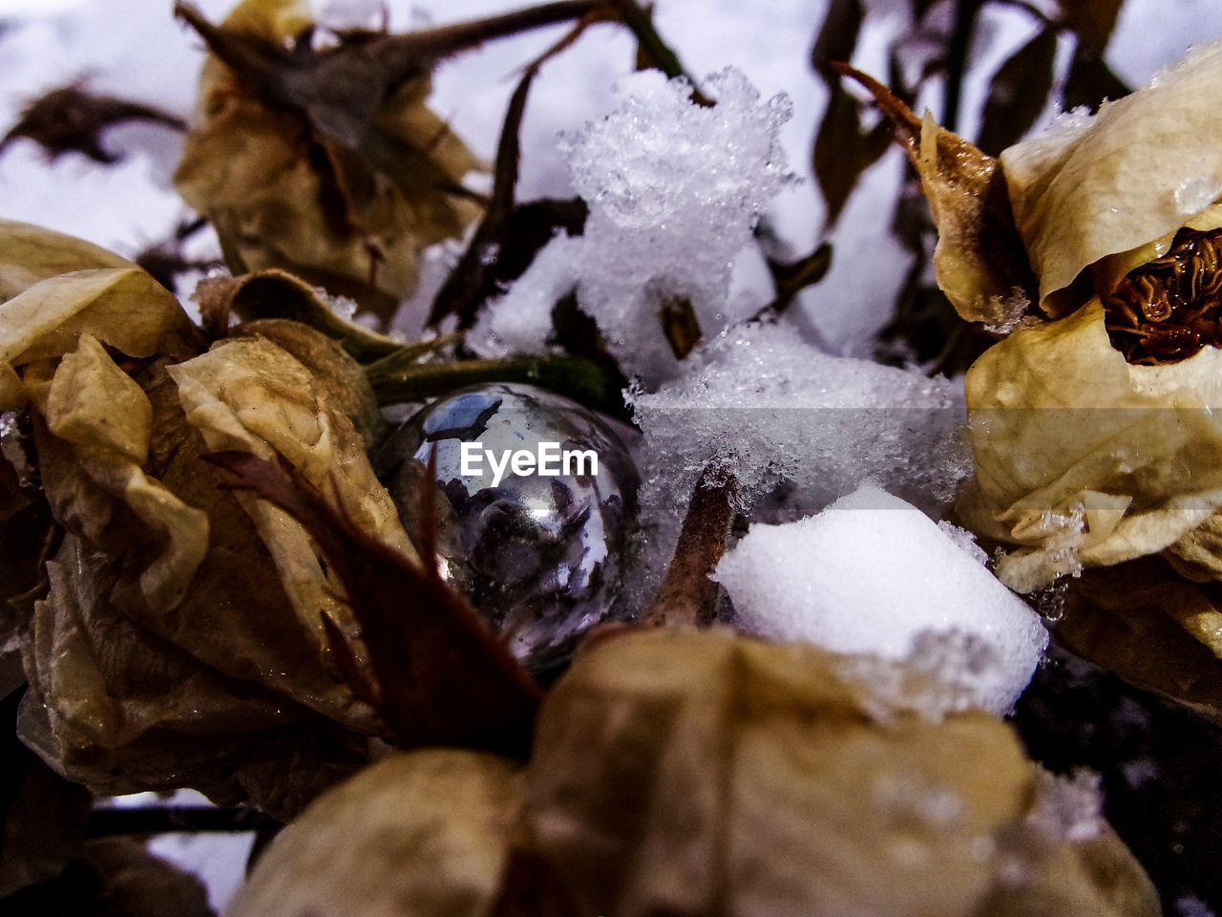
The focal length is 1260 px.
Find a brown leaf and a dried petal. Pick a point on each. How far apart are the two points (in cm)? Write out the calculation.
Brown leaf: at (410, 633), depth ≈ 7.1 cm
Dried petal: at (117, 463), depth ≈ 8.5 cm
Offset across the image ≈ 2.4 cm
Depth offset = 8.5 - 7.1 = 1.4 cm
Distance = √(offset across the image² + depth offset²) = √(2.4² + 1.4²) = 2.8 cm
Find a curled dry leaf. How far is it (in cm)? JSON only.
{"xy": [963, 213], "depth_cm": 9.8}
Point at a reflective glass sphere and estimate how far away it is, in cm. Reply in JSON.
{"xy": [524, 512], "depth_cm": 9.8}
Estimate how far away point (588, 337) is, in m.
0.125
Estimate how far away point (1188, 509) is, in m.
0.088
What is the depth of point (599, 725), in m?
0.063
